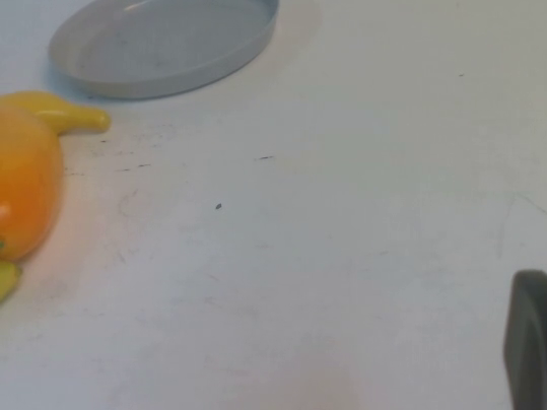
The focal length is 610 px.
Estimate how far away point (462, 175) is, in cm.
33.7
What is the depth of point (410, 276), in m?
0.287
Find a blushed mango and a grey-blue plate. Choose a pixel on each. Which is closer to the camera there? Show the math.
Blushed mango: at (24, 192), depth ≈ 29.6 cm
Grey-blue plate: at (167, 32), depth ≈ 50.0 cm
Comparison: 29.6 < 50.0
Closer to the camera: blushed mango
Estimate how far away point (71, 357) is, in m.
0.273
